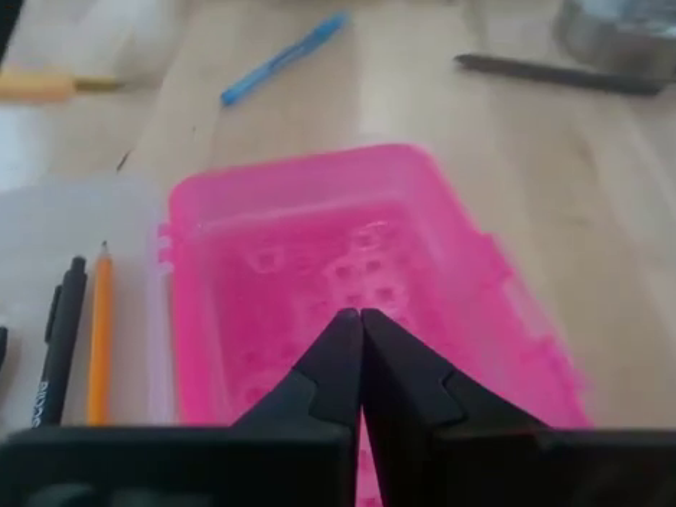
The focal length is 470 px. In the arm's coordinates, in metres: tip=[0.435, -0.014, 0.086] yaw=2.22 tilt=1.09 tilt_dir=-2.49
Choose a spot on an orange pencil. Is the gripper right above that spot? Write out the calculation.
Orange pencil: pixel (100, 355)
Where the gripper would land: (347, 463)
Error right in the image ≈ -0.103 m
Error up in the image ≈ 0.040 m
Image right, in the arm's axes = (cos(yaw), sin(yaw)) = (cos(2.22), sin(2.22)) = (-0.605, 0.797)
Image up, in the arm's axes = (-sin(yaw), cos(yaw)) = (-0.797, -0.605)
Move = error right × image right + error up × image up = -0.103 × (-0.605, 0.797) + 0.040 × (-0.797, -0.605) = (0.030, -0.106) m
Goal = tip + move = (0.435, -0.014) + (0.030, -0.106) = (0.465, -0.120) m
Distance to move = √(0.030² + (-0.106)²) = 0.110 m
Lined up (within 0.02 m)? 0.110 ≥ 0.02, so no
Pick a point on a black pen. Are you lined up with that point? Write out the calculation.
Black pen: pixel (62, 326)
Where the gripper would land: (347, 463)
Error right in the image ≈ -0.121 m
Error up in the image ≈ 0.052 m
Image right, in the arm's axes = (cos(yaw), sin(yaw)) = (cos(2.22), sin(2.22)) = (-0.605, 0.797)
Image up, in the arm's axes = (-sin(yaw), cos(yaw)) = (-0.797, -0.605)
Move = error right × image right + error up × image up = -0.121 × (-0.605, 0.797) + 0.052 × (-0.797, -0.605) = (0.032, -0.128) m
Goal = tip + move = (0.435, -0.014) + (0.032, -0.128) = (0.467, -0.142) m
Distance to move = √(0.032² + (-0.128)²) = 0.132 m
Lined up (within 0.02 m)? 0.132 ≥ 0.02, so no
